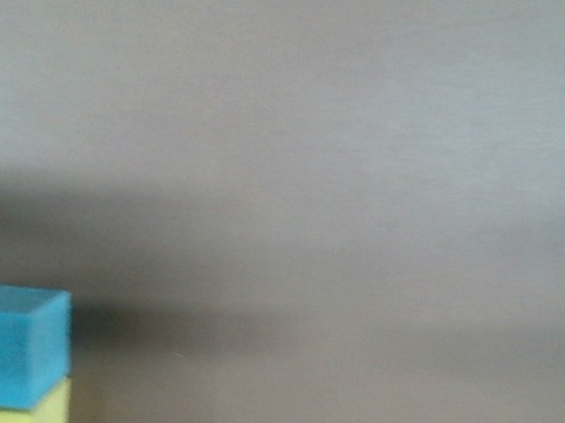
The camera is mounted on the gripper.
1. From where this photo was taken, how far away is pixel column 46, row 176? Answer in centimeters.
Depth: 36.1 centimeters.
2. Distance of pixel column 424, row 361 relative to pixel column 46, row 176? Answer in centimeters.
Somewhere around 29.8 centimeters.
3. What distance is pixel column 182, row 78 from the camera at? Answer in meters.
0.357 meters, roughly.
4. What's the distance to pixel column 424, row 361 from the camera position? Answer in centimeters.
I'd estimate 37.6 centimeters.
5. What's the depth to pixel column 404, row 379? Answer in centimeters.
It's about 37.7 centimeters away.
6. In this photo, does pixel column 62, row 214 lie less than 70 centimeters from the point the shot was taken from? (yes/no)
Yes
